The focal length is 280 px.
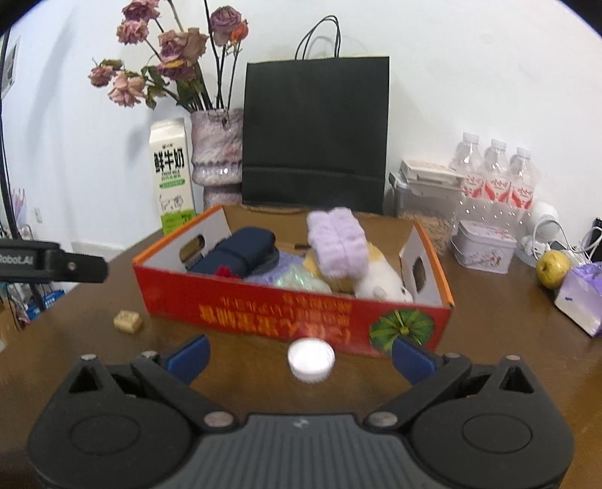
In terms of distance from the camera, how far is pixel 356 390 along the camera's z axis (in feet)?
0.730

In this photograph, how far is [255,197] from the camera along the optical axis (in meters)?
0.494

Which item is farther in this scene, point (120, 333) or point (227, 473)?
point (120, 333)

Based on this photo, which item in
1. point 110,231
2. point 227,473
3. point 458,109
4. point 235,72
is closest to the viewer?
point 227,473

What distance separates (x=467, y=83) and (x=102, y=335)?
715mm

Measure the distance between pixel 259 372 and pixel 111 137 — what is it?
2.746 ft

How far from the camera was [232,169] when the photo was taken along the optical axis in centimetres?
48.0

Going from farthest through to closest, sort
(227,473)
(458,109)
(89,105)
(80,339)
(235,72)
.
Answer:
(89,105) > (235,72) > (458,109) > (80,339) > (227,473)

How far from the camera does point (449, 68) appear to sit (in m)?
0.372

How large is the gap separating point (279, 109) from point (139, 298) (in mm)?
368

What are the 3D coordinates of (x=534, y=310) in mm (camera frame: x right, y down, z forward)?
(345, 59, 308)

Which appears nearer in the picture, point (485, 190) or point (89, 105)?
point (485, 190)

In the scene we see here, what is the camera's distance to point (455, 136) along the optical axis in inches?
17.30

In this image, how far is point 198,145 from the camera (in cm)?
45.6

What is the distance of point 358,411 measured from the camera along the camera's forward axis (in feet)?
0.666

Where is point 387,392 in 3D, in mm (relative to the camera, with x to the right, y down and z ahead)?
(74, 105, 219)

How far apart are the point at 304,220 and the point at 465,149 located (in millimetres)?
339

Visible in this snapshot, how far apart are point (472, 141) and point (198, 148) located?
508 mm

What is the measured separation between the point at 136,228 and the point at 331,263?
753 mm

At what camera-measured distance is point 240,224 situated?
1.544 feet

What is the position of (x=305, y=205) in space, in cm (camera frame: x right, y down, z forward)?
(0.5, -11.3, 47.6)

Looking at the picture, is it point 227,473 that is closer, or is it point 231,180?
point 227,473

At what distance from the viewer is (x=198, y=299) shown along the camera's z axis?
0.265 m
